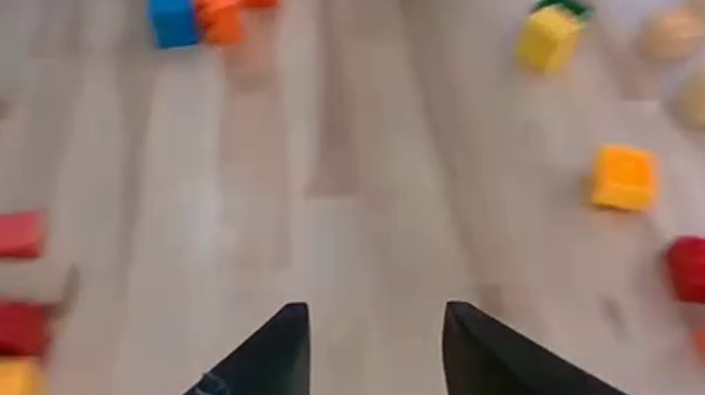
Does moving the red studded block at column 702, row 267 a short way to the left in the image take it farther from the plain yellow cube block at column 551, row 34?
No.
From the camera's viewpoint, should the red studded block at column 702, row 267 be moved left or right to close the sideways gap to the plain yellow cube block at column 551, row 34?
Left.
